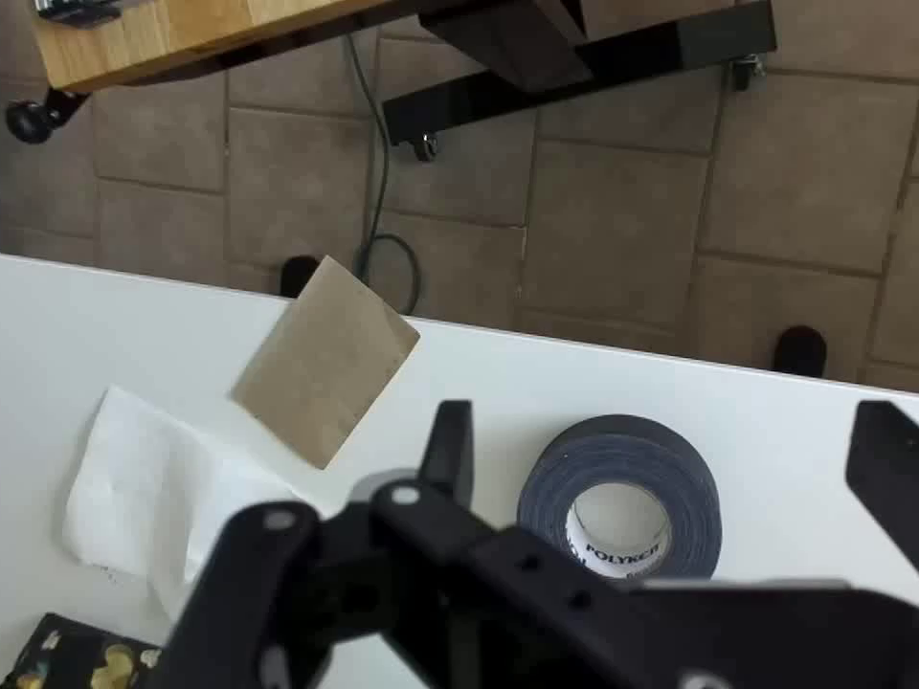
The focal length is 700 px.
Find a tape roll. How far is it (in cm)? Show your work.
Position in the image: (689, 508)
Endpoints: (519, 497), (718, 497)
Size in the image = 718 - 519 = 199 px
Actual size ≈ 14.8 cm
Depth = focal length * actual size / size in the image = 700 * 14.8 / 199 = 52.1 cm
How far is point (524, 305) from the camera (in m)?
1.396
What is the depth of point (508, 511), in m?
0.589
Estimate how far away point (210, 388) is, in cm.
62.4
